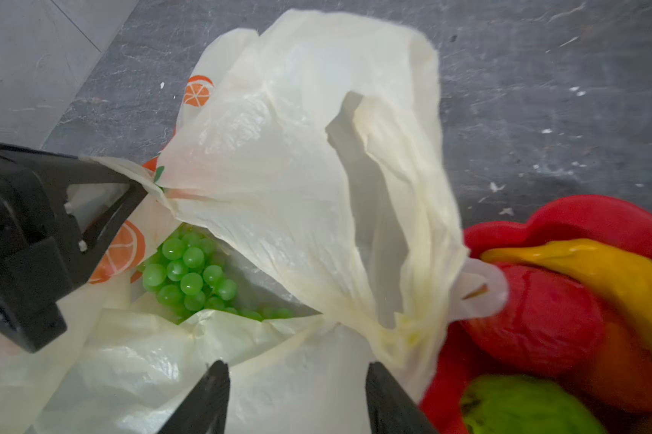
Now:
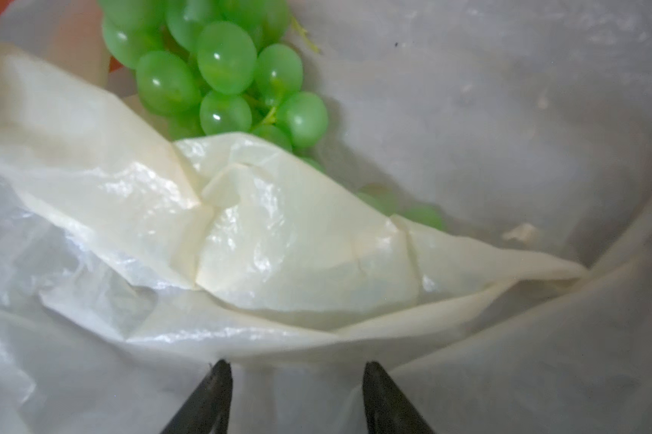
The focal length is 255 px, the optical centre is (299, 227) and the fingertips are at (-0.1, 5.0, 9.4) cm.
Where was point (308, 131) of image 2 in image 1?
[228, 294]
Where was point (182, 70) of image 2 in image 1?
[175, 289]
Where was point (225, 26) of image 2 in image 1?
[190, 275]
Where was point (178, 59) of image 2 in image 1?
[173, 285]
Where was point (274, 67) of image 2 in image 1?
[210, 275]
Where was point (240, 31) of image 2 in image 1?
[195, 274]
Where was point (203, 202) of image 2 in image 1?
[193, 334]
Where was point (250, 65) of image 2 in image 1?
[201, 282]
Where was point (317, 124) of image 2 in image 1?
[232, 291]
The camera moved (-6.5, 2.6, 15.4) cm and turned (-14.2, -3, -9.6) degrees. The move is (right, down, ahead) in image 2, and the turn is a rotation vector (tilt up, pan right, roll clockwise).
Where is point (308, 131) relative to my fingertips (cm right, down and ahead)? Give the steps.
Match in image 1: (228, 294)
Lens distortion: small, but non-square pixels can throw off triangulation
Estimated depth ≈ 10.0 cm
Right of the camera ≈ 0.4 cm
Down from the camera ≈ -3.5 cm
Offset = (right, down, depth) − fingertips = (0.4, -3.5, 10.0) − (-0.1, 5.0, 9.4) = (0.5, -8.5, 0.6) cm
Between the fingers? no
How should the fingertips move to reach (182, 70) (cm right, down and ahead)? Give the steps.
Match in image 1: (175, 289)
Lens distortion: small, but non-square pixels can throw off triangulation
Estimated depth ≈ 8.6 cm
Right of the camera ≈ -3.9 cm
Down from the camera ≈ -5.0 cm
Offset = (right, down, depth) − fingertips = (-3.9, -5.0, 8.6) − (-0.1, 5.0, 9.4) = (-3.8, -10.0, -0.8) cm
Between the fingers? no
